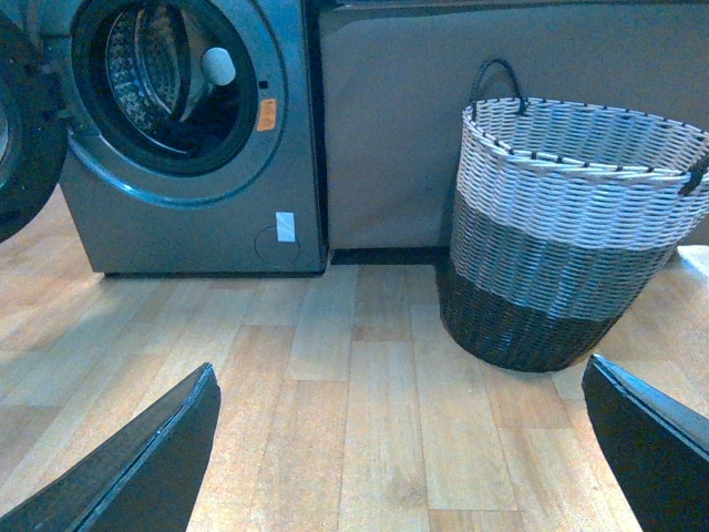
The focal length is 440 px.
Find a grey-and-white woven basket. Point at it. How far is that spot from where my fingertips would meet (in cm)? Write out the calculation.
Where the fingertips would meet: at (389, 370), depth ≈ 10.0 cm
Grey-and-white woven basket: at (579, 196), depth ≈ 65.3 cm
Ahead = object depth − fingertip depth = 65.3 − 10.0 = 55.3 cm
Right of the fingertips ≈ 32.7 cm
Down from the fingertips ≈ -13.4 cm
Straight-line distance = √(ahead² + right² + down²) = √(55.3² + 32.7² + (-13.4)²) = 65.6 cm
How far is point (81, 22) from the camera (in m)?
0.819
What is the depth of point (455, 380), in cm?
84.1
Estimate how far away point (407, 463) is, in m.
0.689
